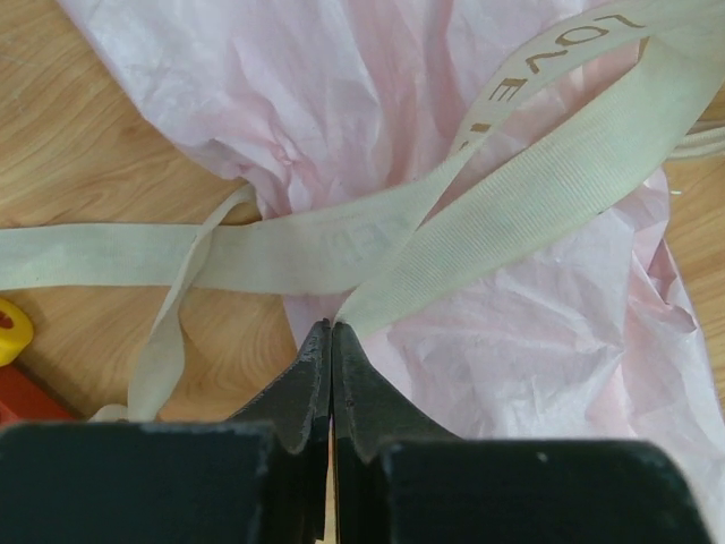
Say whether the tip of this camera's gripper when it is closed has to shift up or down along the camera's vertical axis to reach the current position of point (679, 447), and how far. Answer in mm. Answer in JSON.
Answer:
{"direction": "down", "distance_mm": 38}

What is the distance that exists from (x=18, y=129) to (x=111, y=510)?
0.653ft

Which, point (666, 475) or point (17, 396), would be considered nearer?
point (666, 475)

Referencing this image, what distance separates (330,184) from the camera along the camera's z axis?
0.142 meters

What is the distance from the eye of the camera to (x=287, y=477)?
0.041m

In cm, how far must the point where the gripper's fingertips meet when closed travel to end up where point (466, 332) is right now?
4.3

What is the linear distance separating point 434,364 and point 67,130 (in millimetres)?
160

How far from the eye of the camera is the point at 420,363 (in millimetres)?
164

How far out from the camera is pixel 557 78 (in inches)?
5.02

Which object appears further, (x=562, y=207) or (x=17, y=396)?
(x=17, y=396)

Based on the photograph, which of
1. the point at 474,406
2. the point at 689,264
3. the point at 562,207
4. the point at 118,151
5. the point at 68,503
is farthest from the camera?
the point at 689,264

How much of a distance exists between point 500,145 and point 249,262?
9.3 centimetres

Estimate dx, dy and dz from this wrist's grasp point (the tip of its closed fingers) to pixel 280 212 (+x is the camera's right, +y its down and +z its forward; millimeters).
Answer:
(-17, -38, 6)

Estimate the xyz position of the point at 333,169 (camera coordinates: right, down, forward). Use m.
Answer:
(-0.008, -0.029, 0.140)

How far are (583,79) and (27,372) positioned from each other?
22.6cm

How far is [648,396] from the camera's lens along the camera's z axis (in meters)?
0.160

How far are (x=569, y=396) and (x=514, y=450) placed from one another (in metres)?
0.133

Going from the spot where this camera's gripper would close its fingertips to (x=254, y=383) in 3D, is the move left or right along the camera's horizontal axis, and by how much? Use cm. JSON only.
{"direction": "left", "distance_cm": 3.6}

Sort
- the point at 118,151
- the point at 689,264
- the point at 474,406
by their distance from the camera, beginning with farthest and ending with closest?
the point at 689,264 → the point at 118,151 → the point at 474,406

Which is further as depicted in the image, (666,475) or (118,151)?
(118,151)

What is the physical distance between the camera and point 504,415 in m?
0.157

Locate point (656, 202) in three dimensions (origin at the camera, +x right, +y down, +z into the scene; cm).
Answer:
(8.2, -1.9, 14.0)

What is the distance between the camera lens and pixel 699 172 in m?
0.196

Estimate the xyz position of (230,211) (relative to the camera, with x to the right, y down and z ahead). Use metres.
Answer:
(-0.050, -0.023, 0.183)

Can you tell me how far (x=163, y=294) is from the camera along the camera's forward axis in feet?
0.630

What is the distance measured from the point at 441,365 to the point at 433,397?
1.2 centimetres

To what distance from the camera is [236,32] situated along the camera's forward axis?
0.132 metres
